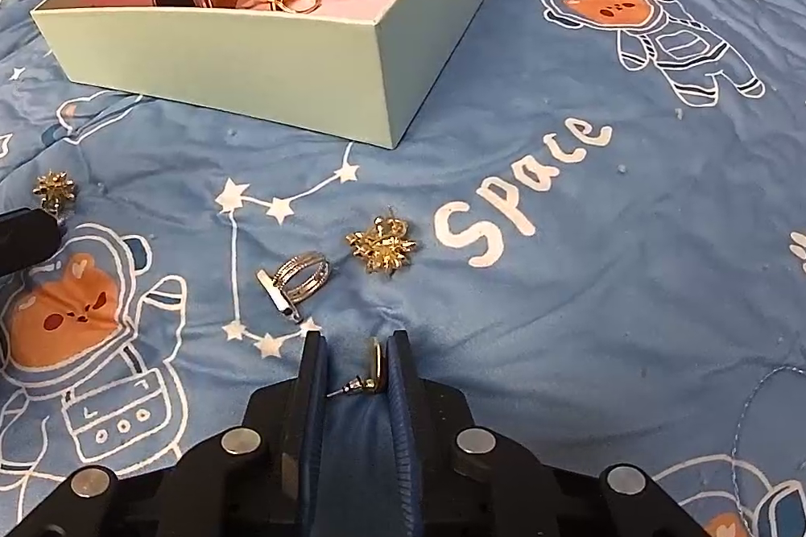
If the fingers spread to 1.4 inches, is the gold star earring @ <382, 246> too wide for them? no
Which way in the image, up or down, should the robot move the gold star earring @ <382, 246> to put it at the small gold stud earring @ <367, 374>? down
